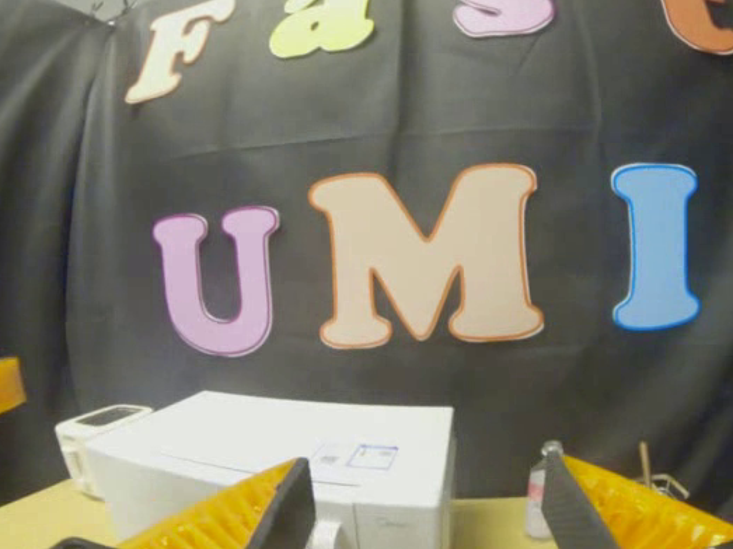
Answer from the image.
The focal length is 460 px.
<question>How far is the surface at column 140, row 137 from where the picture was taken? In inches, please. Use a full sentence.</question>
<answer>From where the picture was taken, the surface at column 140, row 137 is about 34.8 in away.</answer>
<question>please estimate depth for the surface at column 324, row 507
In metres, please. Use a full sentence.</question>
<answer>The surface at column 324, row 507 appears at a camera distance of 0.373 m.</answer>
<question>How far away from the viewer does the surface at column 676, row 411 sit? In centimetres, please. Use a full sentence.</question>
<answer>From the viewpoint of this photo, the surface at column 676, row 411 is 61.0 cm away.</answer>
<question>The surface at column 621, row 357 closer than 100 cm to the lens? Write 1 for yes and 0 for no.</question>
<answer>1</answer>
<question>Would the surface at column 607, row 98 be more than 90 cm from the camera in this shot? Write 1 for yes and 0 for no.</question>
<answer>0</answer>
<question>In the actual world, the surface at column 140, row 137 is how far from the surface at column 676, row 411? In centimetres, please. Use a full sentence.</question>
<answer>As the crow flies, the surface at column 140, row 137 to the surface at column 676, row 411 is 124.7 cm.</answer>
